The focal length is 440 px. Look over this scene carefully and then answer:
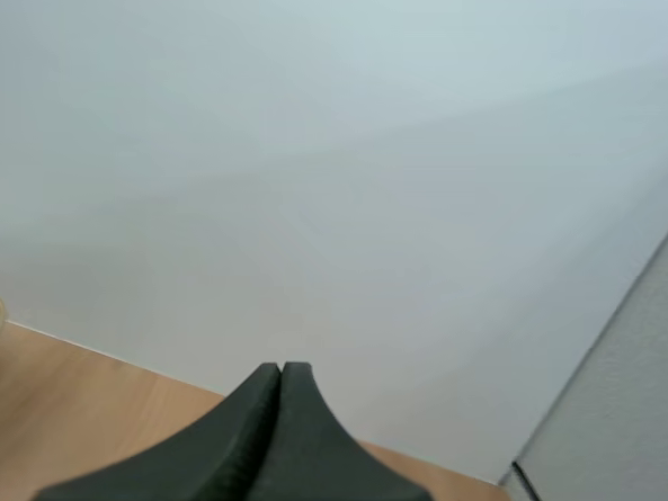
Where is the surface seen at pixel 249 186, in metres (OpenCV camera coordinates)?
(-0.090, -0.068, 0.467)

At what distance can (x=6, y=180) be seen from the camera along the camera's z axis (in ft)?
1.49

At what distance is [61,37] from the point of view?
0.41 meters

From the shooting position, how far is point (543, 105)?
0.45m

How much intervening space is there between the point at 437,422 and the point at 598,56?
0.46 meters

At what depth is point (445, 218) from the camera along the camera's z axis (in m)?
0.49

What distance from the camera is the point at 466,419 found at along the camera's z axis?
0.57m

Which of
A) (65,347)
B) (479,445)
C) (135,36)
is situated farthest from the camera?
(479,445)

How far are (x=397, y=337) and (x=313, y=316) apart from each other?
0.10 metres

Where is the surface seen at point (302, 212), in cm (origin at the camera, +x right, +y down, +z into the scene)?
(-3.4, -4.1, 47.8)

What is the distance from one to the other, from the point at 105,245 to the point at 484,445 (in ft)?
1.77

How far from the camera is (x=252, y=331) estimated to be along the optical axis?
0.52 meters

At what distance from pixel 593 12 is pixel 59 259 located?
0.61 m

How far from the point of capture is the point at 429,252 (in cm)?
49.8

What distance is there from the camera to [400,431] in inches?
22.34

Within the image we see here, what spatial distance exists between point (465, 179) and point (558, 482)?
0.39m

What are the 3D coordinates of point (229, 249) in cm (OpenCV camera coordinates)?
(-11.7, -0.1, 48.7)

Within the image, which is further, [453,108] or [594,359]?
[594,359]

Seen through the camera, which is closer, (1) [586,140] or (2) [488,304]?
(1) [586,140]

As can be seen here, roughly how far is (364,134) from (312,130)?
0.176 feet

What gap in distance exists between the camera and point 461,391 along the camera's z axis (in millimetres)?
555

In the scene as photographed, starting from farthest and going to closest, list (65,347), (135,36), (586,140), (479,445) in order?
1. (479,445)
2. (65,347)
3. (586,140)
4. (135,36)

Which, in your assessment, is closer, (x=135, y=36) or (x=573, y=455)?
(x=135, y=36)
